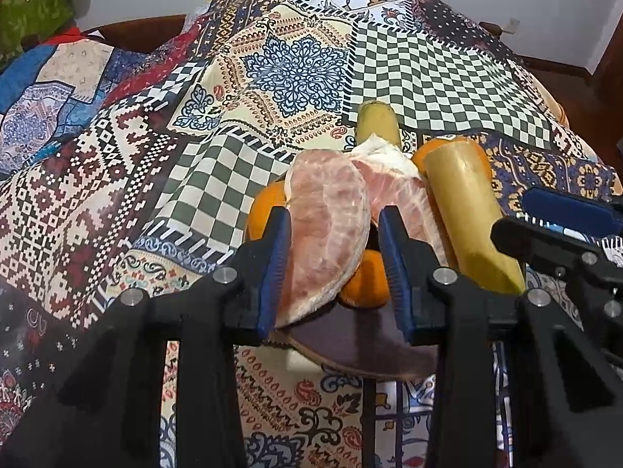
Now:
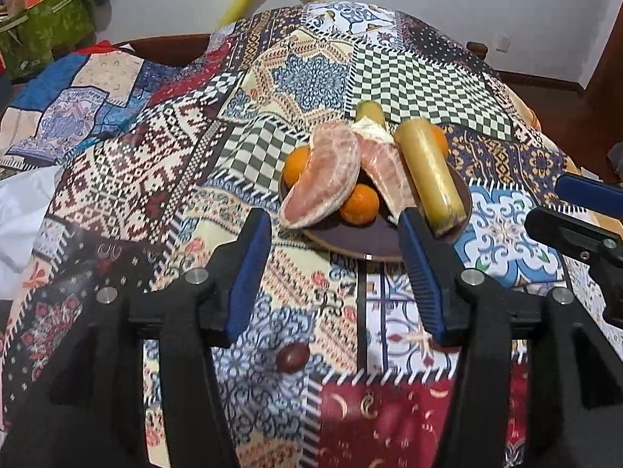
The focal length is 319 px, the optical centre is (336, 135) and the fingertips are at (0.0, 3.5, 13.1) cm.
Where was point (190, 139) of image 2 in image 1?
[124, 166]
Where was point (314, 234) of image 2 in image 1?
[293, 336]
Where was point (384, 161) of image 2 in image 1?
[405, 210]
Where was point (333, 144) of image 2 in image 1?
[324, 192]
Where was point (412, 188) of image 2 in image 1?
[448, 250]
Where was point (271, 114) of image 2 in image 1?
[237, 124]
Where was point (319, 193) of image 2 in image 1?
[300, 281]
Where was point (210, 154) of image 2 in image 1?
[150, 188]
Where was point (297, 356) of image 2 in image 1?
out of view
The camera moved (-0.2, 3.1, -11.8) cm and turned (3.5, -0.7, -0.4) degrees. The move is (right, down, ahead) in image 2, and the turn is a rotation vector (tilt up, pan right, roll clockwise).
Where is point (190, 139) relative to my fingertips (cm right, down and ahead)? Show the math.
In image 1: (124, 166)
Lens distortion: too large to triangulate
Depth by eye ≈ 32.6 cm
Right of the camera ≈ -16.2 cm
Down from the camera ≈ 0.5 cm
From the fingertips = (right, down, depth) − fingertips = (-16.2, 0.5, 32.6) − (0.0, 3.5, 13.1) = (-16.2, -3.0, 19.5) cm
Is that point where the fingertips would close? no
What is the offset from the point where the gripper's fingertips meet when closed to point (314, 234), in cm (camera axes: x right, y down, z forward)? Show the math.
In image 1: (293, 336)
Lens distortion: too large to triangulate
Depth by eye ≈ 25.0 cm
Right of the camera ≈ -1.8 cm
Down from the camera ≈ 8.0 cm
From the fingertips = (right, down, depth) − fingertips = (-1.8, 8.0, 25.0) − (0.0, 3.5, 13.1) = (-1.8, 4.5, 11.9) cm
Is that point where the fingertips would close? no
